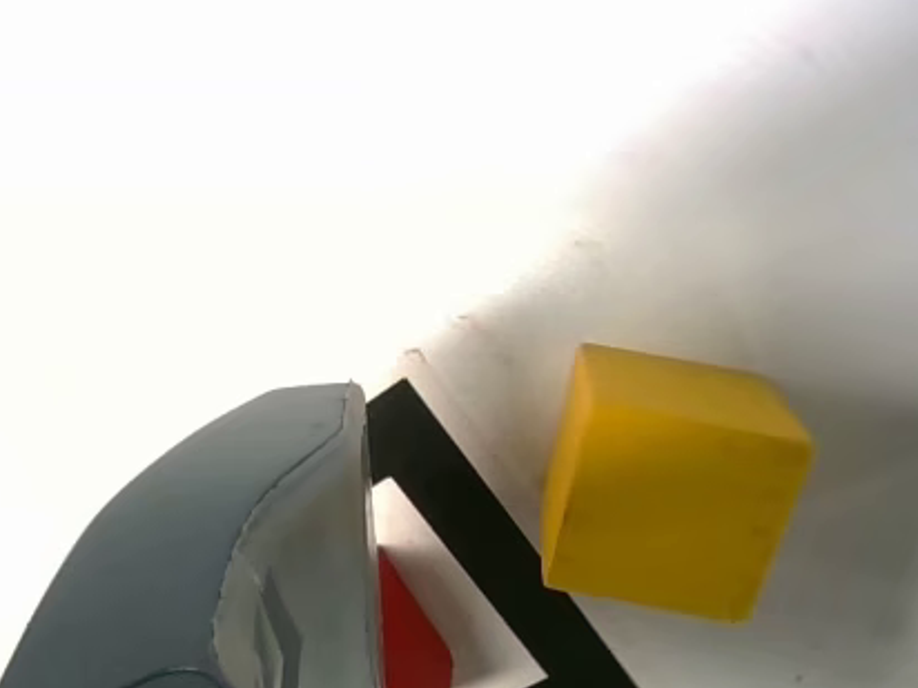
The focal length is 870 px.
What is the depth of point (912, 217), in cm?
17.1
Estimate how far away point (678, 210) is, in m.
0.178
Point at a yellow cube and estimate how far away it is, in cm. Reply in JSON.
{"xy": [680, 462], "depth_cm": 16.0}
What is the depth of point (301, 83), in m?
0.181
